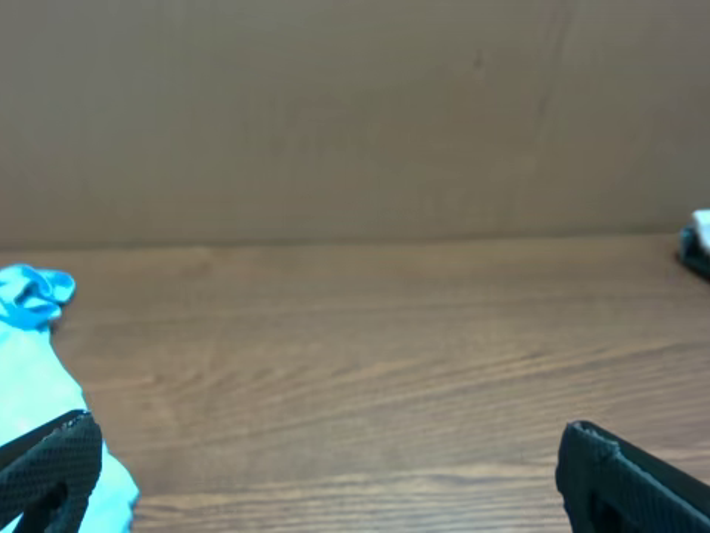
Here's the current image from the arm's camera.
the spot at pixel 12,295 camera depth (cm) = 43
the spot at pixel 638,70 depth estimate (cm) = 61
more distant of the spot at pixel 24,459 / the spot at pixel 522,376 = spot at pixel 522,376
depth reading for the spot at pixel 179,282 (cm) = 55
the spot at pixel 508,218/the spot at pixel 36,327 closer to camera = spot at pixel 36,327
